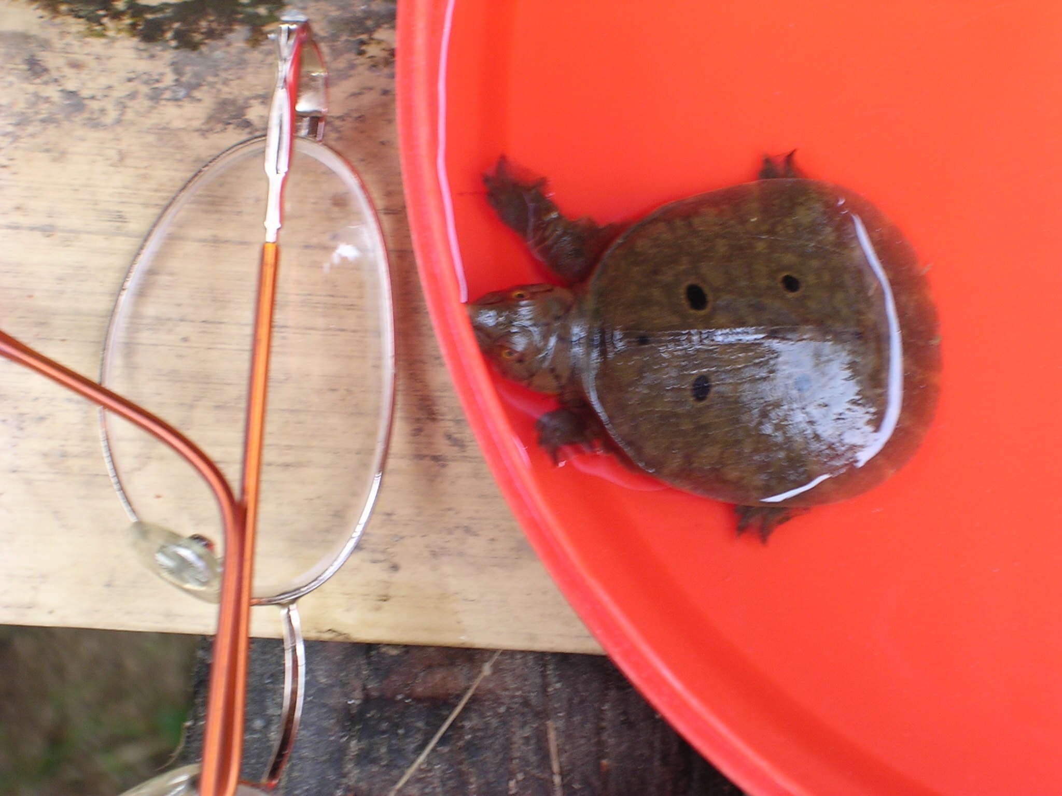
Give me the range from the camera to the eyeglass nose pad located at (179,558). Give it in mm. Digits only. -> 78
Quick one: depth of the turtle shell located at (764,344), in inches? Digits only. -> 3.3
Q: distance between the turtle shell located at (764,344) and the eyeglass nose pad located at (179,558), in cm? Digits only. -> 6.5
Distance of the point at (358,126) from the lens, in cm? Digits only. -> 9.1
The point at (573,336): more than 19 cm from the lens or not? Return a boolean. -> False
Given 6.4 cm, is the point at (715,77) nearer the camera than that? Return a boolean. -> False
